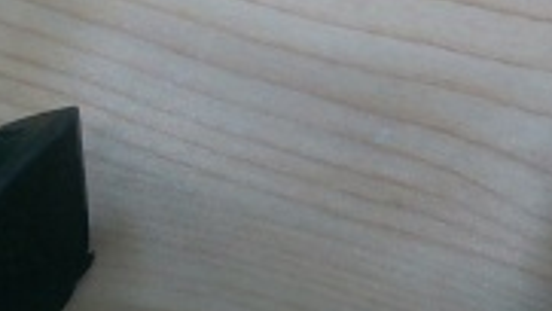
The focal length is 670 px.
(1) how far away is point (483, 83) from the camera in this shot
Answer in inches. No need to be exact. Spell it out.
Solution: Four inches
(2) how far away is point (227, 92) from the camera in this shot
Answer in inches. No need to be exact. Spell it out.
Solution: Four inches
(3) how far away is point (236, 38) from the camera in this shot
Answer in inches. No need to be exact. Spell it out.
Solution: Five inches
